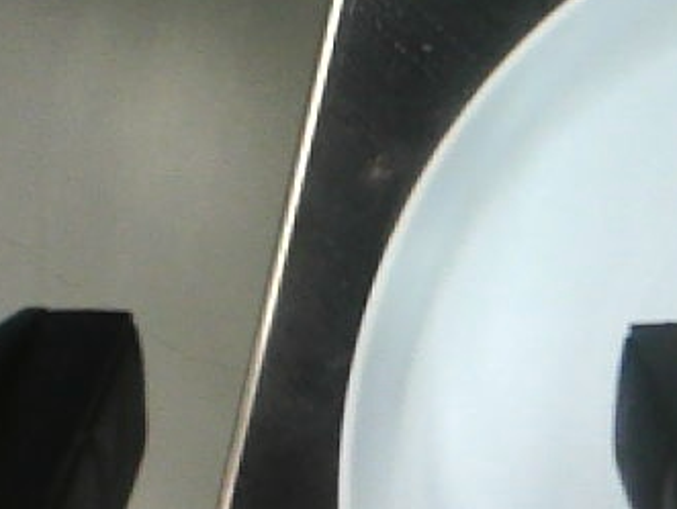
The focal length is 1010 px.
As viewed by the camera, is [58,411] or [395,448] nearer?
[58,411]

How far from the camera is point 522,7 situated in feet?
0.554

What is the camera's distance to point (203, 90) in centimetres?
101.4

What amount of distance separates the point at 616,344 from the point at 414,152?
0.045 m

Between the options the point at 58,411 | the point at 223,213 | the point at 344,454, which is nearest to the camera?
the point at 58,411

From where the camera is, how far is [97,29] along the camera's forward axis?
1.023 meters

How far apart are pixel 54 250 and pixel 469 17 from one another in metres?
0.901

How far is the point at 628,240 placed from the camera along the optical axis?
0.162m

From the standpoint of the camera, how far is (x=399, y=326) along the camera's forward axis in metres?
0.156

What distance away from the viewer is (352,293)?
17.0 cm

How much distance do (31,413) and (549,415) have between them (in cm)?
8.8

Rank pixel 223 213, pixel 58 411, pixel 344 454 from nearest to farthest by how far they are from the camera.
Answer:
pixel 58 411, pixel 344 454, pixel 223 213

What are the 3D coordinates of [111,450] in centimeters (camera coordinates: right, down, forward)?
(-2.3, 2.0, 10.6)

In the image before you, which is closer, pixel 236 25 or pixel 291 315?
pixel 291 315

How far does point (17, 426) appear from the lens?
98 millimetres

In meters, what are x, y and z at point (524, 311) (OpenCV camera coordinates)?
(0.030, 0.009, 0.162)

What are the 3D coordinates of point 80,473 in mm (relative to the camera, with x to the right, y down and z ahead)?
(-23, 20, 95)

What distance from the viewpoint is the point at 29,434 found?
9.7 cm

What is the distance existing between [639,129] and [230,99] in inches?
34.48

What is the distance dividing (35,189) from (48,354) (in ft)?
3.138

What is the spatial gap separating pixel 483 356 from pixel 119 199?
35.00 inches

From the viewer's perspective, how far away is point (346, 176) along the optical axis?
171 millimetres
